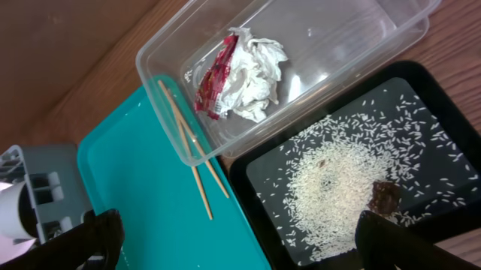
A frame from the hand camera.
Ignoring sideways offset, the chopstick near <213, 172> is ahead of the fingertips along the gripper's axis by 26.1 cm.
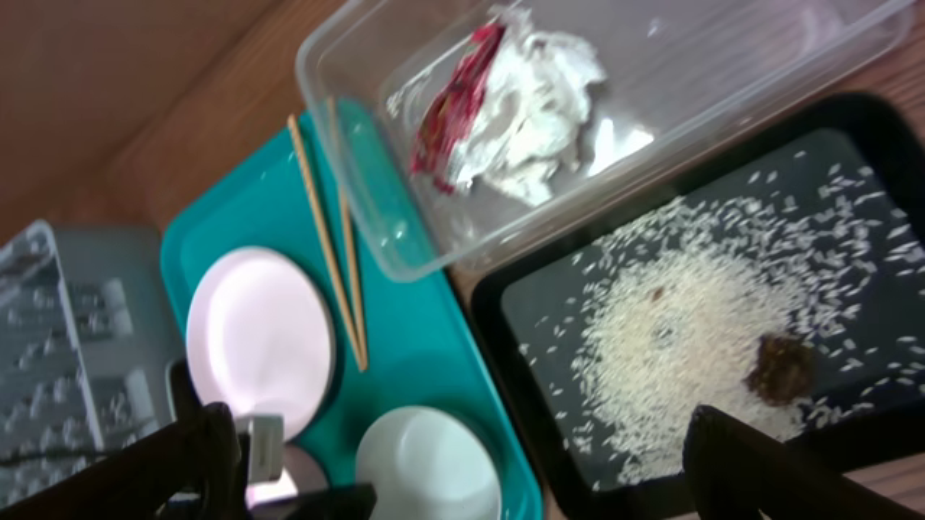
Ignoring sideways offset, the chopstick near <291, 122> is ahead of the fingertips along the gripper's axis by 36.7 cm.
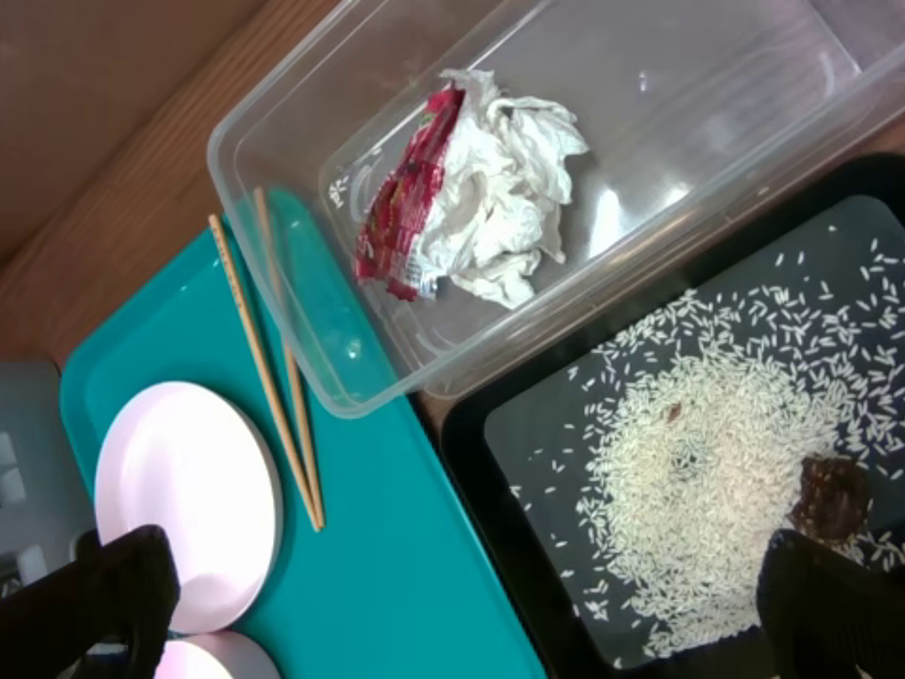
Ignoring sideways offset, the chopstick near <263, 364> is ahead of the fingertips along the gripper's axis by 31.5 cm.
